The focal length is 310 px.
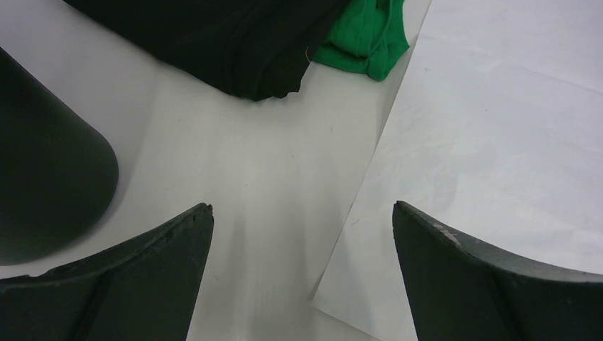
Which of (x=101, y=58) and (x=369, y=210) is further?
(x=101, y=58)

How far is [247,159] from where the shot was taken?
221 mm

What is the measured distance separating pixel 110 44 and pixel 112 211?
0.521 ft

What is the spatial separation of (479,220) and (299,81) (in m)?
0.156

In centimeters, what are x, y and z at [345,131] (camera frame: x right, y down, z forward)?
(3.3, -3.0, 23.5)

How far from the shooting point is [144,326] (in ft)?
0.281

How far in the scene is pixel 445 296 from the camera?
0.302 ft

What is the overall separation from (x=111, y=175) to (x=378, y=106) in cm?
19.7

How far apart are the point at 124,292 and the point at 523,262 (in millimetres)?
101

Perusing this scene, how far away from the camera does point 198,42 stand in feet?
0.761

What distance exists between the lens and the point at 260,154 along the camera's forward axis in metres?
0.223

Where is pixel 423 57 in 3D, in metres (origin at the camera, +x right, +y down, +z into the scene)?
(0.107, -0.098, 0.266)

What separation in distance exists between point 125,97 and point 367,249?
215 millimetres

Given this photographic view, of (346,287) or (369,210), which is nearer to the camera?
(346,287)

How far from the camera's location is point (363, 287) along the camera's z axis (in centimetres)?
18.3

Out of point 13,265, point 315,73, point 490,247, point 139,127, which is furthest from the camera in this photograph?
point 315,73

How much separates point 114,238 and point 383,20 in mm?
265

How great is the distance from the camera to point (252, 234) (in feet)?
0.645

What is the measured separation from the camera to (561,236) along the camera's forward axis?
19.7 cm

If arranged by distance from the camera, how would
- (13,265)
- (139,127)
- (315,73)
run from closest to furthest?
1. (13,265)
2. (139,127)
3. (315,73)

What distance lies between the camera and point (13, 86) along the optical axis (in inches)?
5.38

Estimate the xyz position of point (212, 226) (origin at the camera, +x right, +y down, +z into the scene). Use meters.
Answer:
(-0.042, 0.027, 0.146)

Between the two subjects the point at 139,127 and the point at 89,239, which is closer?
the point at 89,239
